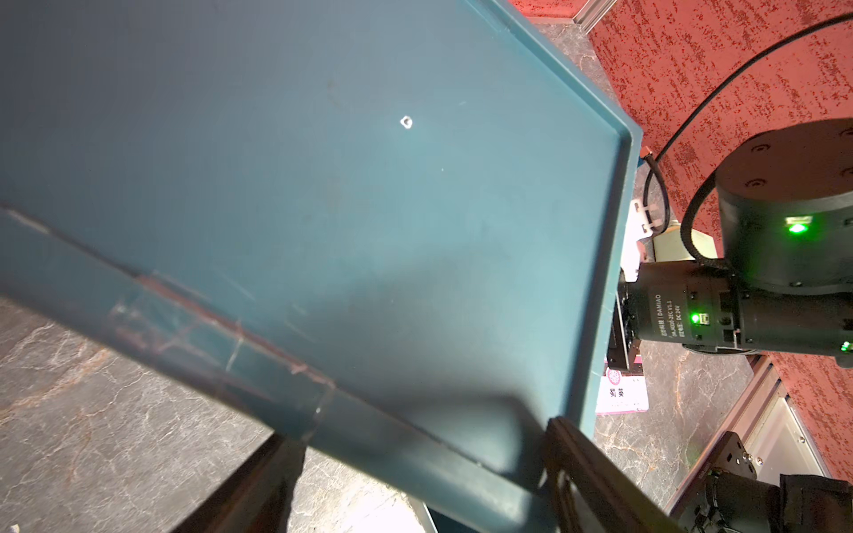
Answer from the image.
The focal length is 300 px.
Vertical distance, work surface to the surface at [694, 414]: 0.0 inches
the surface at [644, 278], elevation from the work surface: 6.3 inches
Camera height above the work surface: 11.8 inches
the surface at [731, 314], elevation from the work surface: 7.6 inches
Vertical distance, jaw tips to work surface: 7.9 inches
